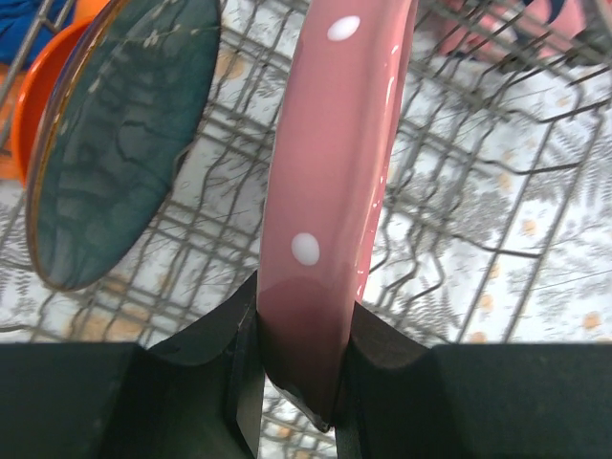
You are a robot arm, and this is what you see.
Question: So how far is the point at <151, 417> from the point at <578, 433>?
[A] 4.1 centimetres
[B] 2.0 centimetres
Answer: [A]

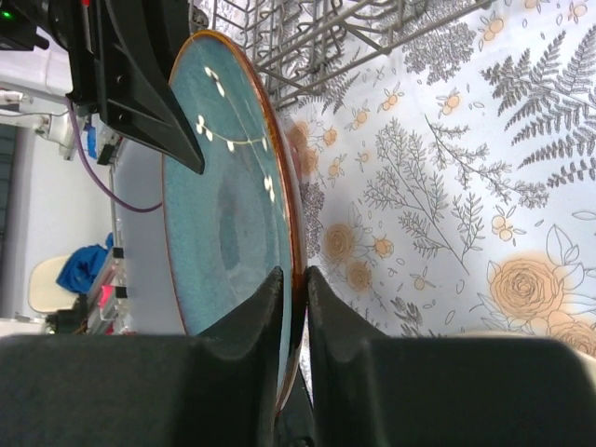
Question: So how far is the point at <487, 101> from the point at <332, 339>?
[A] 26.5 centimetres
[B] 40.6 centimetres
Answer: [A]

